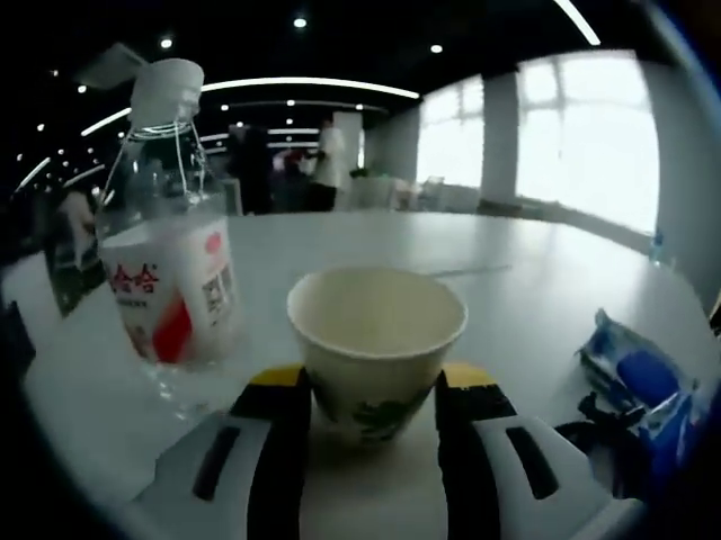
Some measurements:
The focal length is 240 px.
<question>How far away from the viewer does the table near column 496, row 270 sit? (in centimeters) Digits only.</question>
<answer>35.7</answer>
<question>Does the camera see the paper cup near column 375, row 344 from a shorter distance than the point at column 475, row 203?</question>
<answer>yes</answer>
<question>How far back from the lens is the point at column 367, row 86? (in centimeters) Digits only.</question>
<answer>315.4</answer>
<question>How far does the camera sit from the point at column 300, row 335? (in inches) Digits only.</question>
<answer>2.9</answer>
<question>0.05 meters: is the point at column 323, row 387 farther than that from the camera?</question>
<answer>yes</answer>
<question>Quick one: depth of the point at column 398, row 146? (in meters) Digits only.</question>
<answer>4.671</answer>
